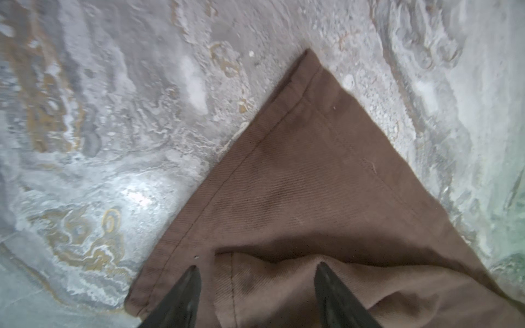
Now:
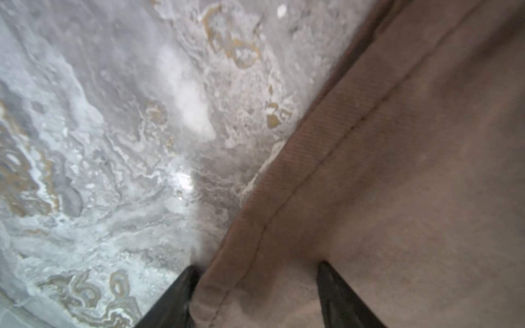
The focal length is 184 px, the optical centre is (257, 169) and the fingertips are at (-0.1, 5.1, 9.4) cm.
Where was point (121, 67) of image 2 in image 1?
[156, 61]
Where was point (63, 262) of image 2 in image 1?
[64, 197]
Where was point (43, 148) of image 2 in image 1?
[82, 101]
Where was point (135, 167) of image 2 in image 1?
[149, 125]
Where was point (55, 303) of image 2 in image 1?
[41, 239]
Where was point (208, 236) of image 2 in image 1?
[192, 181]
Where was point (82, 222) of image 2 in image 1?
[95, 162]
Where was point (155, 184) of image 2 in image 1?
[162, 138]
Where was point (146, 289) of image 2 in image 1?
[134, 226]
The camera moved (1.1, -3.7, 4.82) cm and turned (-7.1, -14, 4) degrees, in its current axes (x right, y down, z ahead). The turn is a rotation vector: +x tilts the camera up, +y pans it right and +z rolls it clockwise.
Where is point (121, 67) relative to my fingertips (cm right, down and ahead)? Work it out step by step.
Match in image 1: (156, 61)
Lens distortion: small
With the camera's turn undone = (156, 61) rotated by (7.1, 14, -4) degrees = (196, 47)
Parallax in x = 196 - 121 = 75 px
Pixels from centre = 196 - 257 = -61 px
Depth = (focal length * move right - pixels from centre * move ahead) / parallax = (184 * 1.1 - (-61) * 4.82) / 75 = (202.4 - (-294.02)) / 75 = 496.42 / 75 = 6.6 cm
Right of the camera ~ -4.9 cm
Down from the camera ~ -3.4 cm
Offset = (right, down, depth) - fingertips = (-4.9, -3.4, 6.6) - (-0.1, 5.1, 9.4) = (-4.8, -8.5, -2.8) cm
Would the fingertips close on that exact spot? no
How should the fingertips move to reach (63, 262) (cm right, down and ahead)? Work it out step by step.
Match in image 1: (64, 197)
Lens distortion: small
With the camera's turn undone = (64, 197) rotated by (7.1, 14, -4) degrees = (143, 180)
Parallax in y = 180 - 262 = -82 px
Pixels from centre = 180 - 169 = 11 px
Depth = (focal length * move down - pixels from centre * move ahead) / parallax = (184 * (-3.7) - 11 * 4.82) / (-82) = (-680.8 - 53.02) / (-82) = -733.82 / (-82) = 8.9 cm
Right of the camera ~ -9.4 cm
Down from the camera ~ 4.2 cm
Offset = (right, down, depth) - fingertips = (-9.4, 4.2, 8.9) - (-0.1, 5.1, 9.4) = (-9.3, -0.9, -0.5) cm
Would the fingertips close on that exact spot? no
